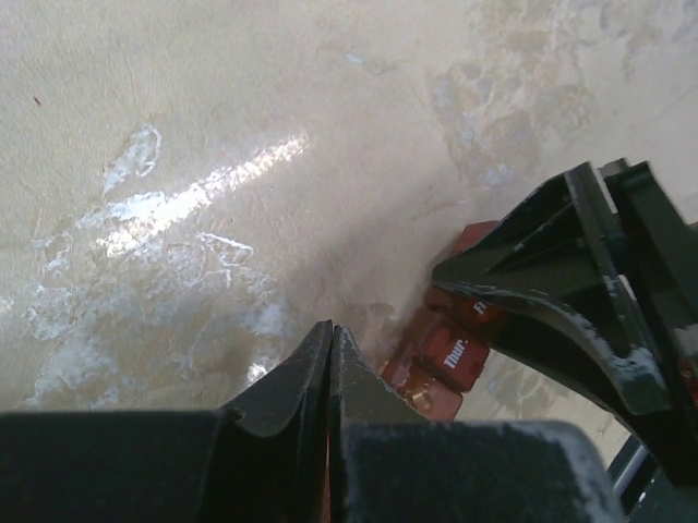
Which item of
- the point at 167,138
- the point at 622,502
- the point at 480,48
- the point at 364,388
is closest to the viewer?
the point at 364,388

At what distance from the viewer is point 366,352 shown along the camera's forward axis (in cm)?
21.7

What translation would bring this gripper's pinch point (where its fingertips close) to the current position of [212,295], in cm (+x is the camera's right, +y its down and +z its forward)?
(-5.4, -1.1, 3.6)

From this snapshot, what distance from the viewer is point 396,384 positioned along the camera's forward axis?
19.9cm

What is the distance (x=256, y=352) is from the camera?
0.192 metres

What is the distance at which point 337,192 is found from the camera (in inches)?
8.34

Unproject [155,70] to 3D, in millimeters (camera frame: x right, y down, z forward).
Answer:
(-84, -81, 176)

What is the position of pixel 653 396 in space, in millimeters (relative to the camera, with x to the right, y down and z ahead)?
(77, 34, 109)

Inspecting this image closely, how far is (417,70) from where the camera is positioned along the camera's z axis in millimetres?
235

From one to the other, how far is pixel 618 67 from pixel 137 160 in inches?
13.46

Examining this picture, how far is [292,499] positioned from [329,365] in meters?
0.049

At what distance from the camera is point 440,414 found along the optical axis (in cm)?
20.6

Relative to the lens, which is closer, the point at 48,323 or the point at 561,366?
the point at 48,323

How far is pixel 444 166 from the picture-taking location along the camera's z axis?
0.242 meters

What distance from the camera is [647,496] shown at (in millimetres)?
317

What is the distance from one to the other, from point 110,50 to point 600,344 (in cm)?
20.4

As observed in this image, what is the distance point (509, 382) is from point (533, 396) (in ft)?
0.078

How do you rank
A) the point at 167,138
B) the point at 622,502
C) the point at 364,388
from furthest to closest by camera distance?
the point at 622,502
the point at 167,138
the point at 364,388

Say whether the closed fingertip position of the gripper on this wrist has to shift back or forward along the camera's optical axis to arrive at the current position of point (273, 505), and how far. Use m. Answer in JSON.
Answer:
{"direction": "back", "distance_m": 0.094}

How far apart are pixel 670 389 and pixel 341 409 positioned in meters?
0.105

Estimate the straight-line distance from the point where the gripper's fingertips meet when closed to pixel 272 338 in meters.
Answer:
0.057

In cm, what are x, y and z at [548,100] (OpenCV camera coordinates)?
(12.9, -11.0, 28.2)

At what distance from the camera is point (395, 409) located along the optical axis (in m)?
0.077

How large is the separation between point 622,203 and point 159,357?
19.3 cm

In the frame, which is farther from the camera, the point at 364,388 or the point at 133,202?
the point at 133,202

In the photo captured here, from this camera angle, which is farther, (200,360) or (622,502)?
(622,502)

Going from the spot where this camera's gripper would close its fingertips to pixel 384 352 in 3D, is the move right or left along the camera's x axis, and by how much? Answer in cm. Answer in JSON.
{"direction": "right", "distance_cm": 2.3}
